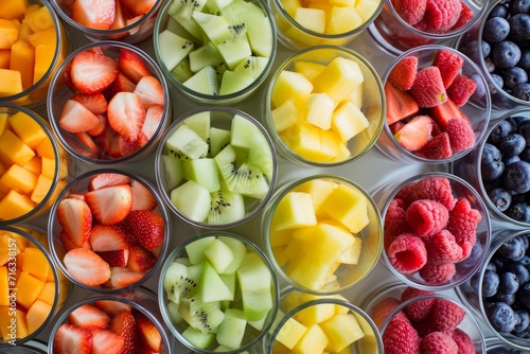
Query: For my lab report, what is the width of the cup of raspberry at (434, 106), in inches? Just the number.
Result: 3.0
Query: What's the range from the camera to the fruit cup at (108, 103), in inches? Just the number.
Result: 18.5
Query: For my lab report, what is the width of the yellow pineapple cube at (348, 208), in inches? Just the number.
Result: 0.9
Query: Ignore everything else; how wide is the cup of pineapple at (324, 106), in inches? Just the number.
Result: 2.9
Query: How long is the sliced strawberry at (75, 219) physically, in inches? Just the number.
Result: 1.1
